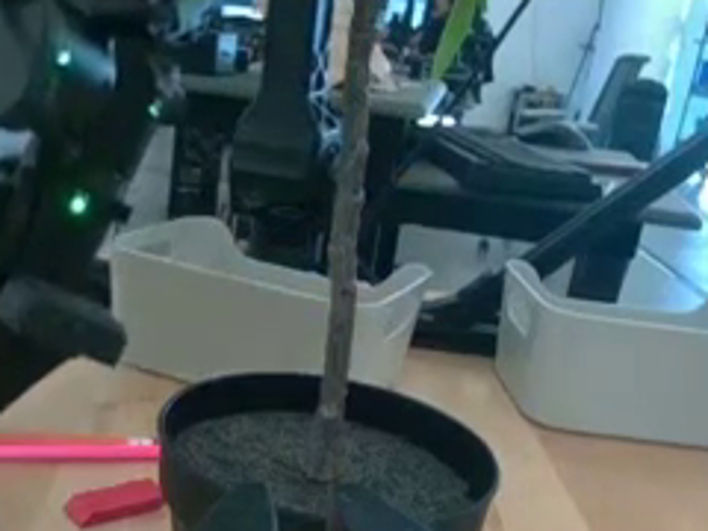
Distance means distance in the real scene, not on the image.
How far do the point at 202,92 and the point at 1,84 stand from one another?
0.77 metres

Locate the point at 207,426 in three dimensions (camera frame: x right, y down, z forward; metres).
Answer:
(-0.057, 0.063, 0.365)

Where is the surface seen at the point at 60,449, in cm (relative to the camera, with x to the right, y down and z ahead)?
(-16.2, 10.1, 50.3)

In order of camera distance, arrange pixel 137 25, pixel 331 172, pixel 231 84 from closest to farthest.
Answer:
pixel 137 25 < pixel 331 172 < pixel 231 84

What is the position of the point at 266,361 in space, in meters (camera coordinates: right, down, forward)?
(-0.056, 0.060, 0.592)

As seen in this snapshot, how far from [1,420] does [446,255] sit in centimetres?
78.1

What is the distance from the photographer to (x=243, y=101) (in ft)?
3.83

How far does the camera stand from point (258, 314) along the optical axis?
584 mm

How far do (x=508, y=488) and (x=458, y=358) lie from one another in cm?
22.0

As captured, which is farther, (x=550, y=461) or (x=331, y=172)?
(x=331, y=172)

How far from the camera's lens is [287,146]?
0.73m

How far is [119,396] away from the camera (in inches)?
23.34

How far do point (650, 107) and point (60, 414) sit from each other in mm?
2272

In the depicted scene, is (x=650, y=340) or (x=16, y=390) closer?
(x=16, y=390)

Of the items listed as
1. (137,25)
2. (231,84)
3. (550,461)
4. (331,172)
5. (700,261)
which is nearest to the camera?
(137,25)

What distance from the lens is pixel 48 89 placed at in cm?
40.0

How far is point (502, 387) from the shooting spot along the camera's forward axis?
2.354 feet

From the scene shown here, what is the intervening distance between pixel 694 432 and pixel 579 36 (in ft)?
11.94

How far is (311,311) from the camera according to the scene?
1.879ft

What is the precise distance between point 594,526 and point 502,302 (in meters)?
0.24

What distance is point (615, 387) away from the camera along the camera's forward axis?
0.65 meters

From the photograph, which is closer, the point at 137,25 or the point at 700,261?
the point at 137,25

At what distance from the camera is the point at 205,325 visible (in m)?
0.60
